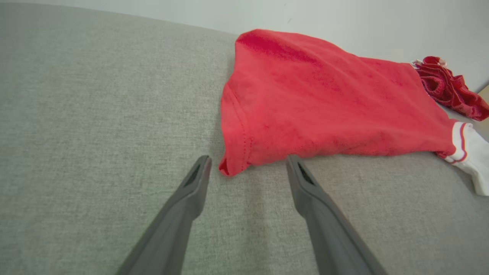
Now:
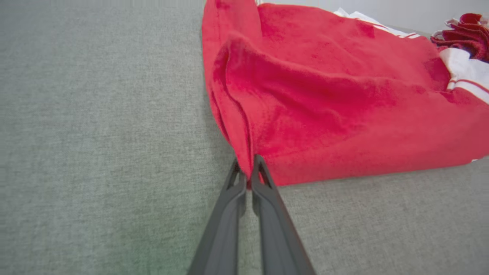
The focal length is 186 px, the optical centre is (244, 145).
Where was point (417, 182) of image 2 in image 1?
[373, 163]
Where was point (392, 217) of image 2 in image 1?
[348, 183]
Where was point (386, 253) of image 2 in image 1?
[341, 207]
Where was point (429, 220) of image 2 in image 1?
[383, 192]
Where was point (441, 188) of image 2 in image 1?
[395, 172]
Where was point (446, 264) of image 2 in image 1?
[400, 230]
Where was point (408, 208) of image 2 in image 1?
[363, 179]
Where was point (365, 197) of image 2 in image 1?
[325, 164]
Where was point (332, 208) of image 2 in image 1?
hidden
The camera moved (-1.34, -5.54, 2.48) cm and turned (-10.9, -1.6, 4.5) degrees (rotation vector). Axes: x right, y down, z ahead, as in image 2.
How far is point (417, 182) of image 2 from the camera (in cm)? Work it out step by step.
In image 1: (373, 163)
Lens distortion: too large to triangulate
Depth by eye ~ 14.5 cm
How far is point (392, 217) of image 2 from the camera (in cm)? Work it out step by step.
In image 1: (348, 183)
Lens distortion: small
With the camera's turn undone = (348, 183) rotated by (10.9, 1.6, -4.5) degrees = (354, 139)
Shift in y = 139 - 217 = -78 px
Pixels from centre = 139 - 145 = -6 px
Depth = (focal length * move down - pixels from centre * move ahead) / shift = (186 * (-5.54) - (-6) * 2.48) / (-78) = (-1030.44 - (-14.88)) / (-78) = -1015.56 / (-78) = 13.0 cm
